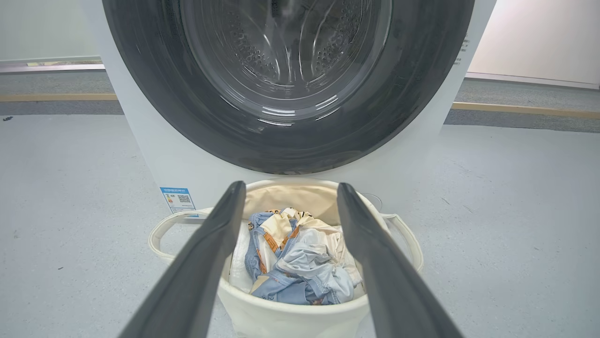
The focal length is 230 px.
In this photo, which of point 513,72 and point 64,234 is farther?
point 513,72

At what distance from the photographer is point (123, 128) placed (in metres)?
1.08

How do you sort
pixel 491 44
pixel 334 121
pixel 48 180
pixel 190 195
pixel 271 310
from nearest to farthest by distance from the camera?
pixel 271 310
pixel 334 121
pixel 190 195
pixel 48 180
pixel 491 44

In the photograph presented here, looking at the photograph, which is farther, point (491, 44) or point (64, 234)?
point (491, 44)

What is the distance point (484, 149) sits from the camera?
3.208 ft

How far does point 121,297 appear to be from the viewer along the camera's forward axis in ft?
1.64

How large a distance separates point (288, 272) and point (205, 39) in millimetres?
400

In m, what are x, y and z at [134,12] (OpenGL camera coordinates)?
(-0.218, 0.204, -0.303)

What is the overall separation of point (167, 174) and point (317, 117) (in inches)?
14.24

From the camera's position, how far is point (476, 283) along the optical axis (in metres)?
0.54

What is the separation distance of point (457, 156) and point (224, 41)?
96.9 cm

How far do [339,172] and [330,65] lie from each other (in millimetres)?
220

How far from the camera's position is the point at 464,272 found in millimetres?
560

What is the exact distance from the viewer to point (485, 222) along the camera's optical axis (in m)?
0.68

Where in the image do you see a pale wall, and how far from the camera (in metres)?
(539, 37), 1.138 metres

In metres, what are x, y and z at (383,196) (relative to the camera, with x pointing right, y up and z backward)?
(0.208, -0.079, -0.562)

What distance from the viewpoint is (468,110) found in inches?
43.30

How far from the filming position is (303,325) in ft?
1.05
